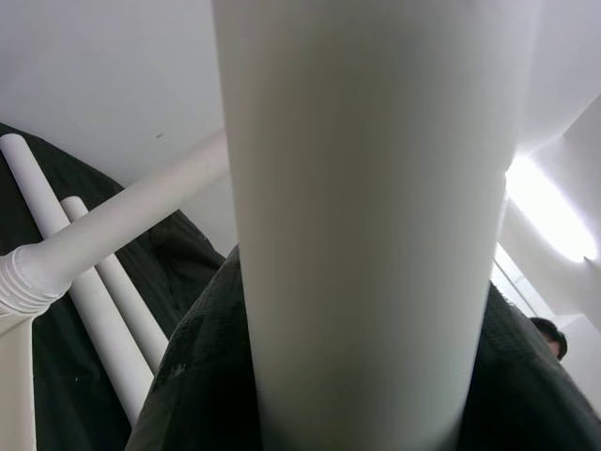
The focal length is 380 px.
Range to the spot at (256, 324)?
Roughly 2.2 in.
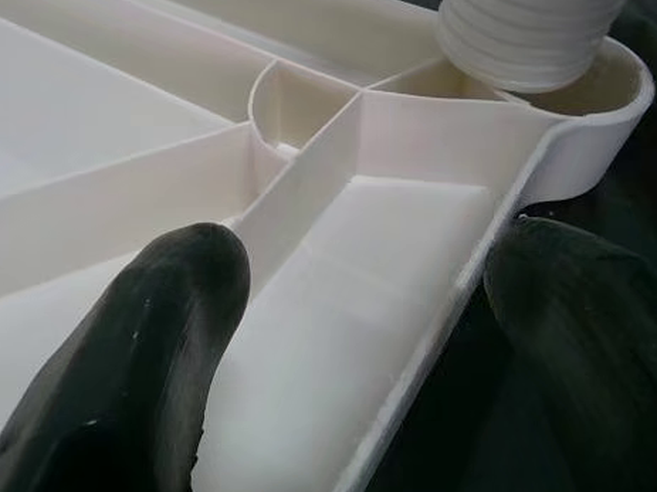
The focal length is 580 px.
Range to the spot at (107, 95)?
Roughly 8.0 in.
